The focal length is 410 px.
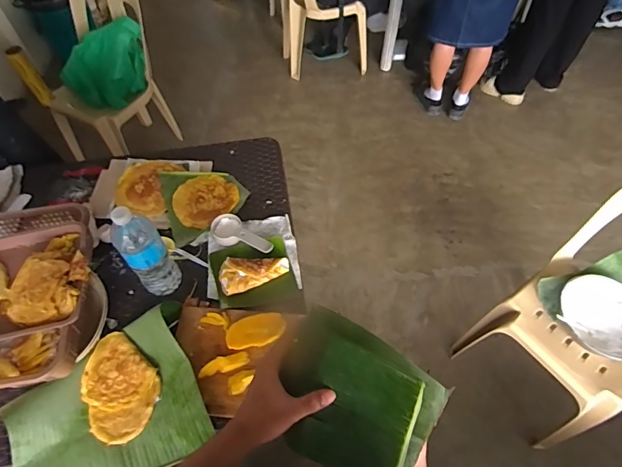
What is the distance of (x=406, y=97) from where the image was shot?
2244 mm

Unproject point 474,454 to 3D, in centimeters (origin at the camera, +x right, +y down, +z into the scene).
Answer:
(49.7, 67.4, 123.8)

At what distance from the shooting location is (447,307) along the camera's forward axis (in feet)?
5.423

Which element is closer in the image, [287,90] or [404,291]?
[404,291]

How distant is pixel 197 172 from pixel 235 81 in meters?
1.506

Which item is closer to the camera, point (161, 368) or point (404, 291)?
point (161, 368)

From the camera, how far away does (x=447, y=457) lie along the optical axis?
4.196 feet

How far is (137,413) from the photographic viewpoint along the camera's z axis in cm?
72.5

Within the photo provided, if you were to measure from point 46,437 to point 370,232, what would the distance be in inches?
52.82

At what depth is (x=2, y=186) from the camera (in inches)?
40.53

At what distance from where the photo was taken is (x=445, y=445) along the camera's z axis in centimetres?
130.0

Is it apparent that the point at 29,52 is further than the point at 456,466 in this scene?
Yes

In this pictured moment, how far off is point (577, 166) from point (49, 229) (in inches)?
86.46

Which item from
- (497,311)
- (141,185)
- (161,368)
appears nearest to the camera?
(161,368)

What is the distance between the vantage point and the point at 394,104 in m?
2.231

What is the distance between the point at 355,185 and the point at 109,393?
4.723 feet

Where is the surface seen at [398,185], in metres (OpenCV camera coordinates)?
(0.418, -0.230, 1.937)

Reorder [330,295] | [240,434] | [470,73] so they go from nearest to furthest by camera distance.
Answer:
1. [240,434]
2. [330,295]
3. [470,73]

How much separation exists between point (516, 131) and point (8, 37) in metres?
2.693

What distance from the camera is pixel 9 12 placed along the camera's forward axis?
2.041 m

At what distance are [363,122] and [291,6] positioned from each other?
707mm

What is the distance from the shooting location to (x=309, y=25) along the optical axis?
2.354 m

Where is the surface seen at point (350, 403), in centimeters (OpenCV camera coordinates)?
(4.4, 18.6, 44.4)
